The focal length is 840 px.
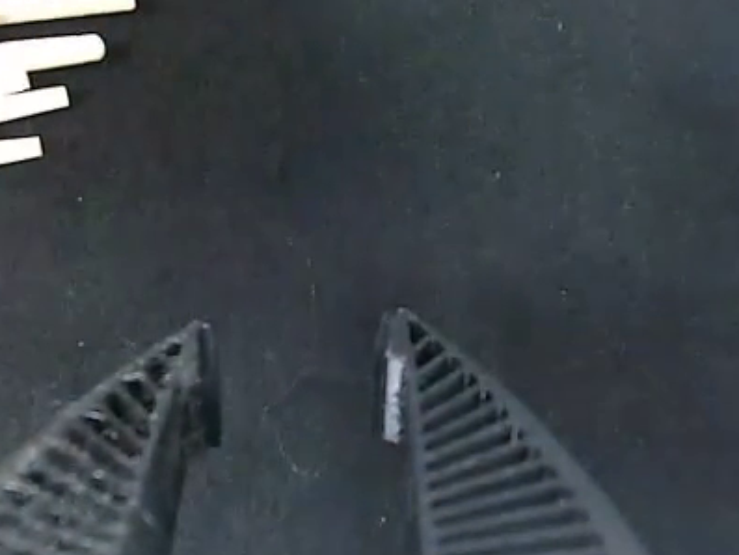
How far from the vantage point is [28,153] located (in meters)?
0.185

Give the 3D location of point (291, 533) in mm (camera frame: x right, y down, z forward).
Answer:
(-16, 52, 174)

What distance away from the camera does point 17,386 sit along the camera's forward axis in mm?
173

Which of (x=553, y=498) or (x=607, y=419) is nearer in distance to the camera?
(x=553, y=498)

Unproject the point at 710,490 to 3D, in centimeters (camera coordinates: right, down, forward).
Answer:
(7.1, 4.5, 19.0)

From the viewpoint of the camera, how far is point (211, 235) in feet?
0.615

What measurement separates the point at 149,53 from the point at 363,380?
0.304ft

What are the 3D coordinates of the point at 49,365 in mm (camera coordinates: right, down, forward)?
(-68, 19, 175)

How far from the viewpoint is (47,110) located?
189mm

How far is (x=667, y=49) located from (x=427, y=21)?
60mm

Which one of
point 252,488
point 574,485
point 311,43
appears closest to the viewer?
point 574,485

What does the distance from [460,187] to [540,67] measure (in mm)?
38

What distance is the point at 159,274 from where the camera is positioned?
0.602ft

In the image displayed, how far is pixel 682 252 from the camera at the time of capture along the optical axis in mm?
204

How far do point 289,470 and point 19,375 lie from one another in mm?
60

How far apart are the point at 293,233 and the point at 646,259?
0.081 metres

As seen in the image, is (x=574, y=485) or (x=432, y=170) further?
(x=432, y=170)

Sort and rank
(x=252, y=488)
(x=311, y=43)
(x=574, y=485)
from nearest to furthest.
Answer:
(x=574, y=485) < (x=252, y=488) < (x=311, y=43)

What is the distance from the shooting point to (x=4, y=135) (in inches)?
7.34

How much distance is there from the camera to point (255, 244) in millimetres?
189

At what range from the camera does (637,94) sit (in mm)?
213

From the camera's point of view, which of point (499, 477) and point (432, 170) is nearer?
point (499, 477)

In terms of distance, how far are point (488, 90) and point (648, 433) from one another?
8.6 cm
